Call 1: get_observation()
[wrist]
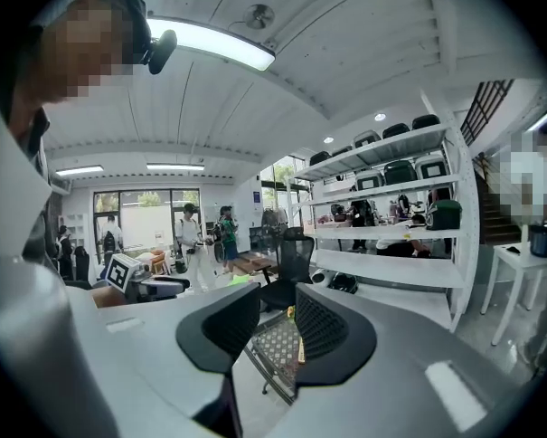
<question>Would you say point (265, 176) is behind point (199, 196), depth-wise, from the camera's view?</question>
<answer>Yep</answer>
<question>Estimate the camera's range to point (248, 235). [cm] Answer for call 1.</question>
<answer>504cm</answer>
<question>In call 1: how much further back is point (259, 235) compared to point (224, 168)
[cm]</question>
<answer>101cm</answer>
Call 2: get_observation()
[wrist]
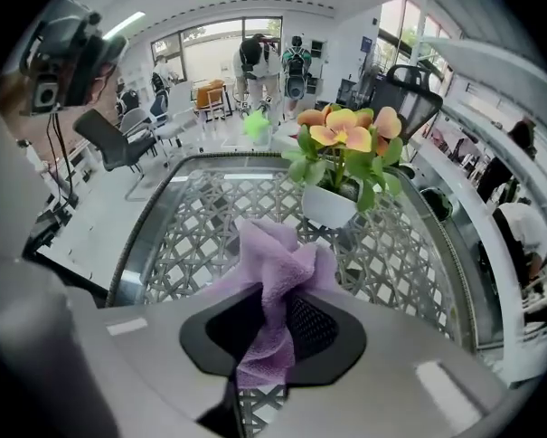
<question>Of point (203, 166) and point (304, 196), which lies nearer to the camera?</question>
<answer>Point (304, 196)</answer>
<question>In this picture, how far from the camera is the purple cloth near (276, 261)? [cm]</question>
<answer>10cm</answer>
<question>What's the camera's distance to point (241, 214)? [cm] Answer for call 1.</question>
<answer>504cm</answer>
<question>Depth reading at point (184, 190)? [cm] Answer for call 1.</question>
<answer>433cm</answer>
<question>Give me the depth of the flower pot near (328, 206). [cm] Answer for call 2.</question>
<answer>16cm</answer>
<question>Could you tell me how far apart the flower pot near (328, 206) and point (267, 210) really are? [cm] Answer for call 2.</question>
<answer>10cm</answer>
